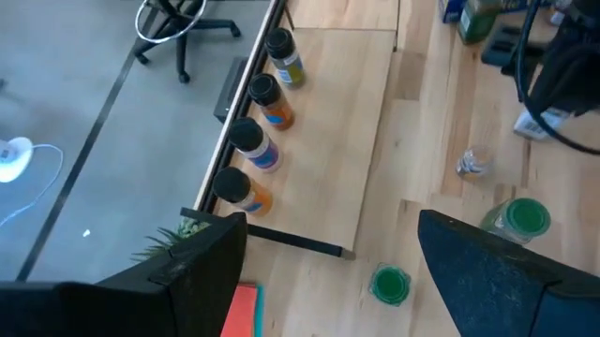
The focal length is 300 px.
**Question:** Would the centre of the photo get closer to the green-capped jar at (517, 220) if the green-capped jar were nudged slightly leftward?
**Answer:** yes

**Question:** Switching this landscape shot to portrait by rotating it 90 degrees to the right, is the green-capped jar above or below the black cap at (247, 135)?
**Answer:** below

